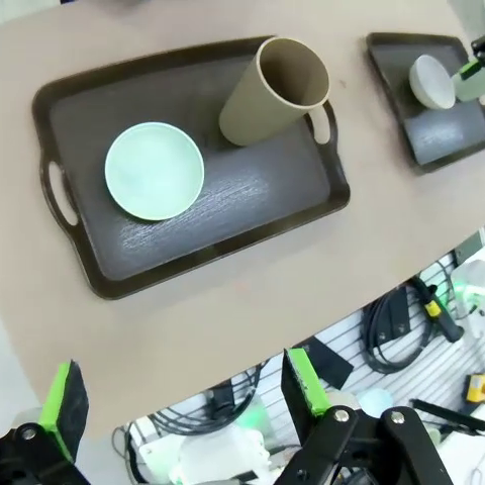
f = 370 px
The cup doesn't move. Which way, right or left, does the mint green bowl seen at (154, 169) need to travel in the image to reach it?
Right.
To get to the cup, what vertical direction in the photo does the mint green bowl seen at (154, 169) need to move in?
Up.
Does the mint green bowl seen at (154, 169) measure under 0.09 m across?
Nope.
